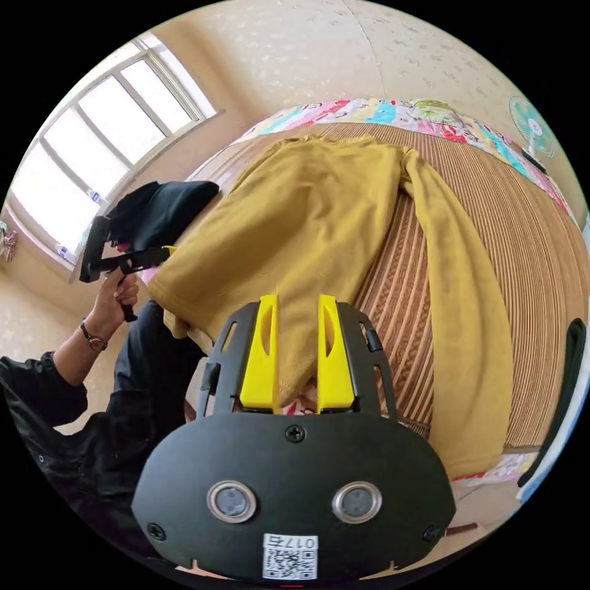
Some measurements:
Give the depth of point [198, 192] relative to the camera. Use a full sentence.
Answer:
The photo places point [198, 192] at a depth of 0.433 metres.
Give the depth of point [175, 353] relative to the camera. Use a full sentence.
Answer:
The photo places point [175, 353] at a depth of 0.373 metres.
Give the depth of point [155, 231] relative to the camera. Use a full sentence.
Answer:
The photo places point [155, 231] at a depth of 0.410 metres.
